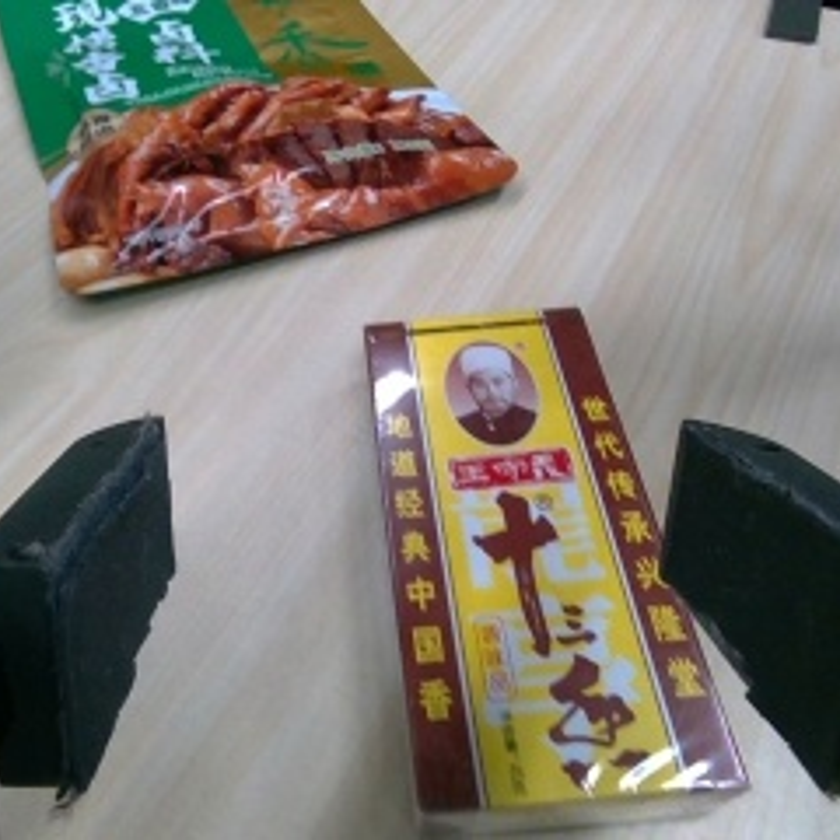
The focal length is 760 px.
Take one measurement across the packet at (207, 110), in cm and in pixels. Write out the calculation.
Physical size ≈ 15.7 cm
Endpoints: (36, 152), (410, 62)
Size in the image = √((410 − 36)² + (152 − 62)²) = 385 px
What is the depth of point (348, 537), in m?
0.192
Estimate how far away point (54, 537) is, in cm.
7.1
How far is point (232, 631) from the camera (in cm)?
17.8
